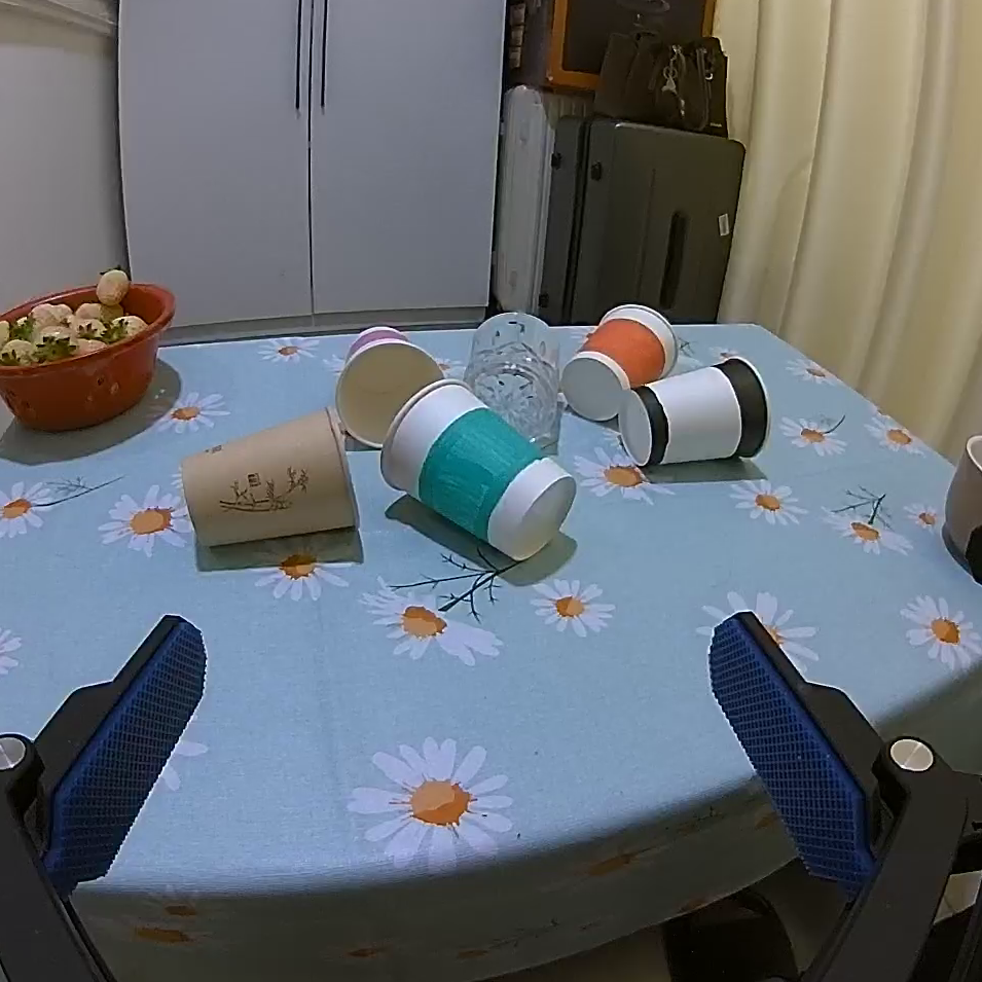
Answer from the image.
If you're looking at the teal-banded cup seen at <480, 470> in the image and want to look at the brown cup seen at <269, 491> next, which way do you shift your gaze, left or right?
=> left
If someone pokes the right side of the brown cup seen at <269, 491> from the camera's perspective, does it slide farther or closer with respect to the black-and-white cup seen at <696, 413>?
=> farther
Suppose the orange cup seen at <619, 362> and the pink cup seen at <379, 388> switched positions. On which side of the orange cup seen at <619, 362> would the pink cup seen at <379, 388> then be, left or right?
=> right
Which vertical edge of the frame is the closest one to the black-and-white cup seen at <696, 413>, right or left?
=> right
